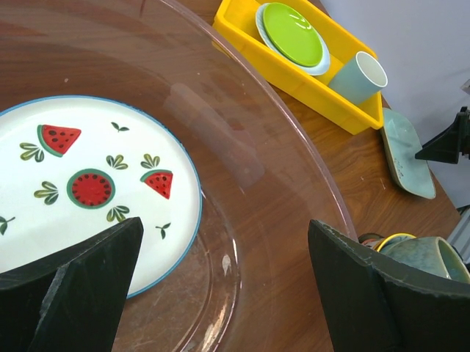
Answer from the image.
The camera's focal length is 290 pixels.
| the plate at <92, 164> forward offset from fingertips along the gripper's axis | 5 in |
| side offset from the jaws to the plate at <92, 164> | left: 5 in |
